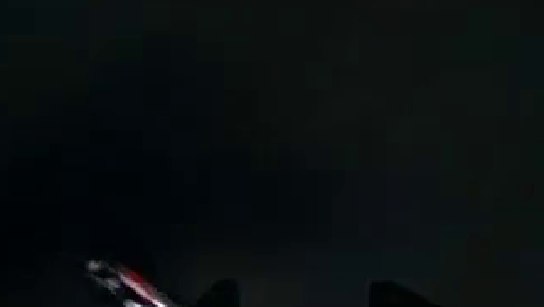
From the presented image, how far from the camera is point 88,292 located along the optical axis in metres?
0.14

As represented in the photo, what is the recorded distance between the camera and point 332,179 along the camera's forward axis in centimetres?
15.3

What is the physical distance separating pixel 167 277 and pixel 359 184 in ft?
0.20

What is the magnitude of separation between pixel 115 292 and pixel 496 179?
0.12 meters

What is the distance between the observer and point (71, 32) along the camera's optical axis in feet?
0.45

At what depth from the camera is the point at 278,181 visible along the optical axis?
15.0 centimetres

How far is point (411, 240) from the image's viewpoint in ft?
0.53

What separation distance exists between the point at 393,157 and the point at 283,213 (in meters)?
0.04

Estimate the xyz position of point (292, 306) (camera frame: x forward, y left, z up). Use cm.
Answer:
(15.3, -0.6, -4.4)

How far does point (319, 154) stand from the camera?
0.15m

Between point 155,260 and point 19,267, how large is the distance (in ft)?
0.11

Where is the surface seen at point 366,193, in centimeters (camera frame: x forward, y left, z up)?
(15.6, -2.7, -1.1)

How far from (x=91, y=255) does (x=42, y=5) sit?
2.48 inches

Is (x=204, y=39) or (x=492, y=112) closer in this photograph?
(x=204, y=39)

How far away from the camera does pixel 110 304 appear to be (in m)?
0.14

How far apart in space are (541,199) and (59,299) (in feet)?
0.47

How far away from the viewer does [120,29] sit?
138mm

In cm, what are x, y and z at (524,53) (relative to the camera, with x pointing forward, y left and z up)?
(16.4, -7.3, 2.9)

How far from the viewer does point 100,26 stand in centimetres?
13.7

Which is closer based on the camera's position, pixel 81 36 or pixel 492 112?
pixel 81 36
